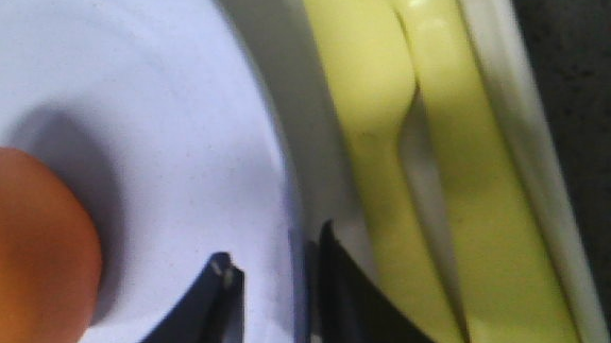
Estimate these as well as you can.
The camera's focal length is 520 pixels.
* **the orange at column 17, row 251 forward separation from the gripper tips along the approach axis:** 16 mm
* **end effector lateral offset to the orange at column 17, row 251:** left 66 mm
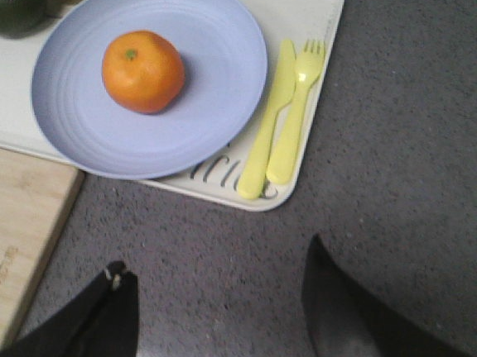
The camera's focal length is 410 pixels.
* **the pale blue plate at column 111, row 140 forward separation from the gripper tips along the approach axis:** 280 mm
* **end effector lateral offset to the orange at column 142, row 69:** left 61 mm
